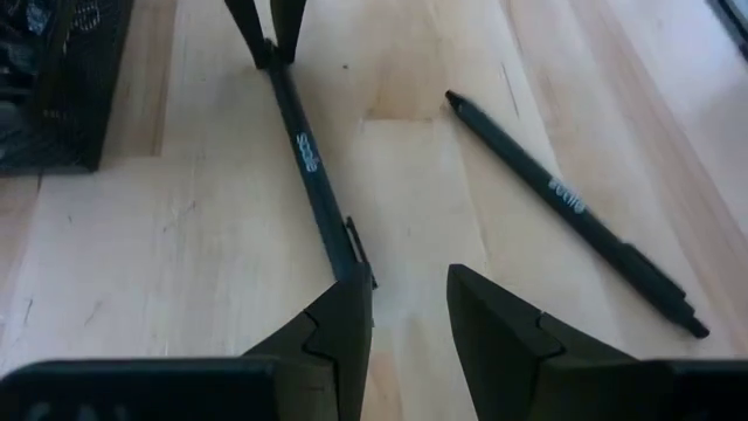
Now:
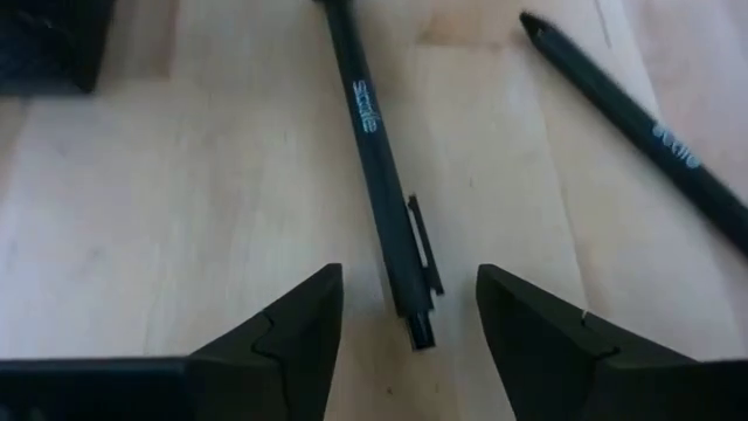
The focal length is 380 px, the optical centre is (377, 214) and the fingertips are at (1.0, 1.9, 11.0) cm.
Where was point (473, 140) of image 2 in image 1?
[411, 196]
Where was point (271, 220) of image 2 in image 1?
[248, 270]
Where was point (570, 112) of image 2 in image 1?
[488, 170]
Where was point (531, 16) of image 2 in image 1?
[452, 93]
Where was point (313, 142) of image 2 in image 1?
[278, 200]
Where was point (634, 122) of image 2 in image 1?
[534, 177]
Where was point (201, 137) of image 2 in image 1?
[186, 202]
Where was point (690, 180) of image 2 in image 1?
[580, 223]
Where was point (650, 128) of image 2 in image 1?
[547, 181]
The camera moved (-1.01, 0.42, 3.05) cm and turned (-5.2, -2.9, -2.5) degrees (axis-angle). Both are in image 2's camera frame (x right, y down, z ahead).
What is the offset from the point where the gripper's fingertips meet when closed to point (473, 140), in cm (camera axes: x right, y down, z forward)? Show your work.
Match in image 1: (411, 196)
Lens distortion: small
Corrected for the turn = (411, 196) rotated by (5.2, 2.9, 2.5) degrees = (432, 163)
Disparity in x = 432 - 473 = -41 px
Pixels from centre = 432 - 377 = 55 px
Depth = (focal length * move right - pixels from centre * move ahead) / disparity = (380 * (-1.01) - 55 * 3.05) / (-41) = (-383.8 - 167.75) / (-41) = -551.55 / (-41) = 13.5 cm
Right of the camera = (x - centre x) * depth / focal length = (473 - 377) * 13.5 / 380 = 3.4 cm
Down from the camera = (y - centre y) * depth / focal length = (140 - 214) * 13.5 / 380 = -2.6 cm
From the fingertips = (right, down, depth) - fingertips = (3.4, -2.6, 13.5) - (1.0, 1.9, 11.0) = (2.4, -4.5, 2.5) cm
If I closed now, would that point be between the fingertips? no
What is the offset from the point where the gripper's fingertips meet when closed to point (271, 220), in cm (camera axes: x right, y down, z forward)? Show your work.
Match in image 1: (248, 270)
Lens distortion: small
Corrected for the turn = (248, 270) rotated by (5.2, 2.9, 2.5) degrees = (269, 229)
Disparity in y = 229 - 220 = 9 px, too small to triangulate
Depth: about 11.7 cm
Right of the camera = (x - centre x) * depth / focal length = (271 - 377) * 11.7 / 380 = -3.3 cm
Down from the camera = (y - centre y) * depth / focal length = (220 - 214) * 11.7 / 380 = 0.2 cm
From the fingertips = (right, down, depth) - fingertips = (-3.3, 0.2, 11.7) - (1.0, 1.9, 11.0) = (-4.3, -1.7, 0.7) cm
If I closed now, would that point be between the fingertips? maybe
